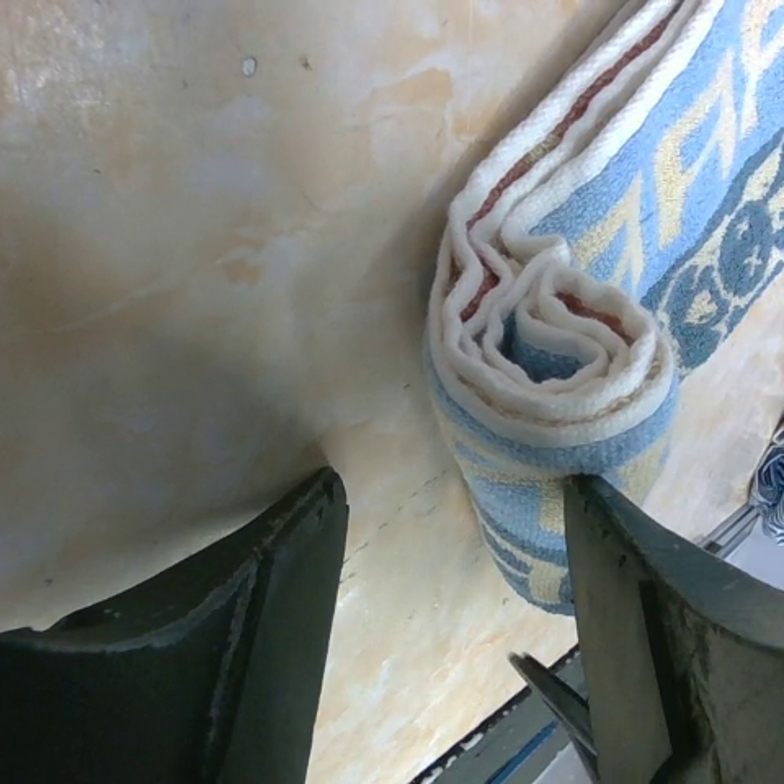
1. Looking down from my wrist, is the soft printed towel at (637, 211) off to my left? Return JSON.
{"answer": false}
